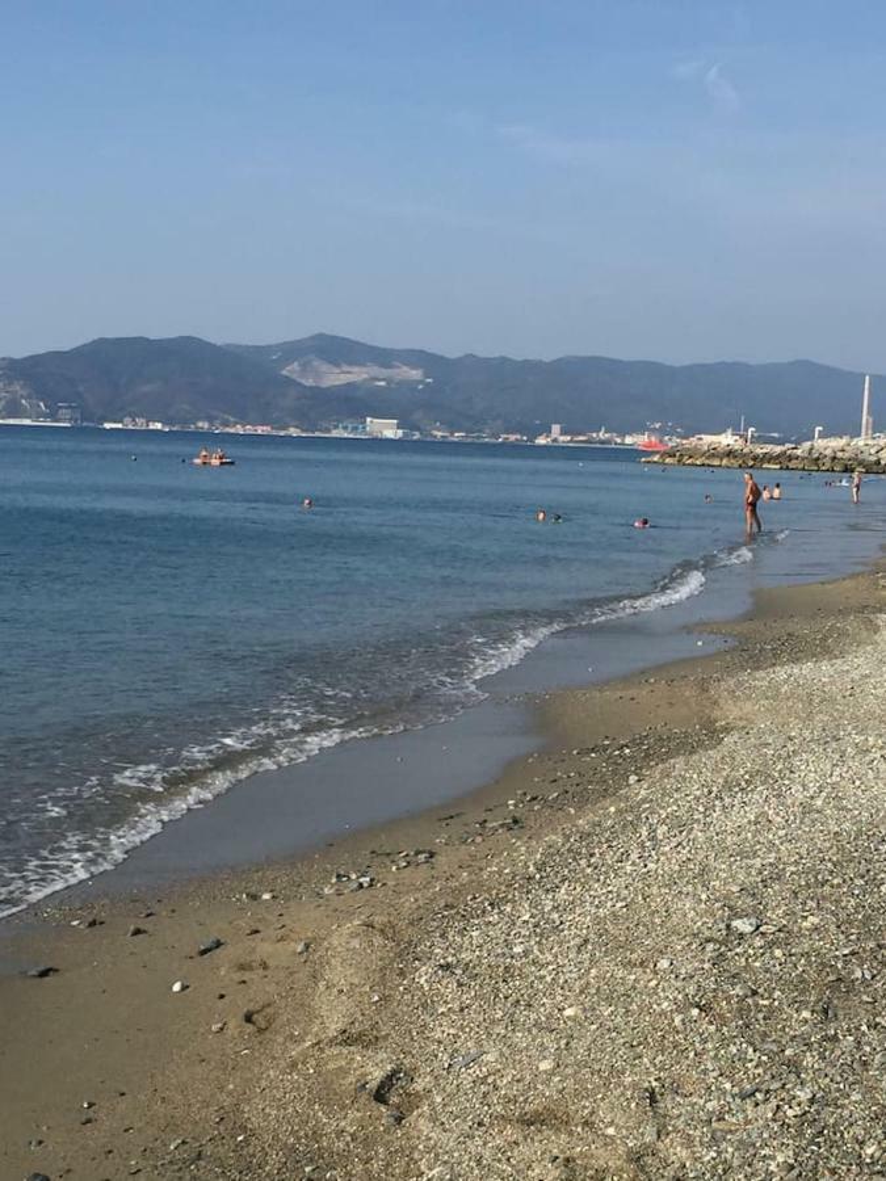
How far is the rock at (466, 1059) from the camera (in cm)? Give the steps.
Opposite edges: (447, 1066), (484, 1054)
Physical size ≈ 21.7 cm
Size in the image = √((484 − 447)² + (1066 − 1054)²) = 39 px
Focal length ≈ 1280 px
Depth = focal length × physical size ÷ size in the image = 1280 × 21.7 ÷ 39 = 712.2 cm
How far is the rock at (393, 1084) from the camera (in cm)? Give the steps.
Opposite edges: (406, 1072), (376, 1102)
Physical size ≈ 23.6 cm
Size in the image = √((406 − 376)² + (1102 − 1072)²) = 42 px
Depth = focal length × physical size ÷ size in the image = 1280 × 23.6 ÷ 42 = 719.2 cm
